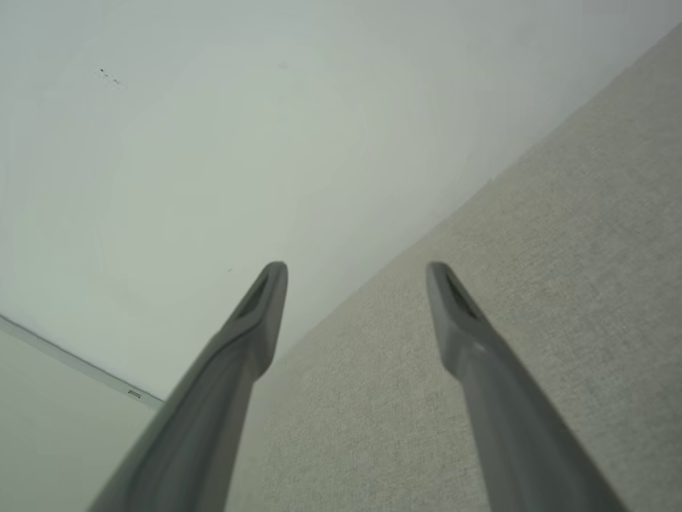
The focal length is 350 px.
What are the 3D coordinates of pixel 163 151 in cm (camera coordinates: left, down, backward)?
(31.7, -18.6, -62.4)

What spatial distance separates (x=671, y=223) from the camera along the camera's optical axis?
0.626ft

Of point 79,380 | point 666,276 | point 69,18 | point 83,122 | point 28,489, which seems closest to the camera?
point 666,276

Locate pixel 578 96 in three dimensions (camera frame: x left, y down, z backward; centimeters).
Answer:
(-34.6, -23.3, -47.9)

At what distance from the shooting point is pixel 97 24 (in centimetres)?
52.5

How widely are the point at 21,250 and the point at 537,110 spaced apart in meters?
1.10

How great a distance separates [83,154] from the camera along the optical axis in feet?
2.13

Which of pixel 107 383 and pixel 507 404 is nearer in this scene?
pixel 507 404

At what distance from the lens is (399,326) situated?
0.35 meters

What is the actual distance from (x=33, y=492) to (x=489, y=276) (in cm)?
109.0

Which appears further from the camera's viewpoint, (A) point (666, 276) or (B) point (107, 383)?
(B) point (107, 383)

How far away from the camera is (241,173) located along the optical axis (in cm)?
62.4

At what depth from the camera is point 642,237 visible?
0.20 meters

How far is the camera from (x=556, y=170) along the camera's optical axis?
312mm

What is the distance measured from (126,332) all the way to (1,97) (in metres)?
0.57

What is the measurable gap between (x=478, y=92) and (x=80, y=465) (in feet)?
3.93

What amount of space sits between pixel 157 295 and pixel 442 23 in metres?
0.79

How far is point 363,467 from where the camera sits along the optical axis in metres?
0.28

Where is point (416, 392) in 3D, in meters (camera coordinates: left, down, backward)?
(-0.061, 0.109, -0.276)

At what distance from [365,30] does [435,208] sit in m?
0.30

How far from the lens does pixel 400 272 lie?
1.452 ft

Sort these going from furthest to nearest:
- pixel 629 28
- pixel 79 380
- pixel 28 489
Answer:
1. pixel 79 380
2. pixel 28 489
3. pixel 629 28

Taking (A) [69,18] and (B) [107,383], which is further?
(B) [107,383]
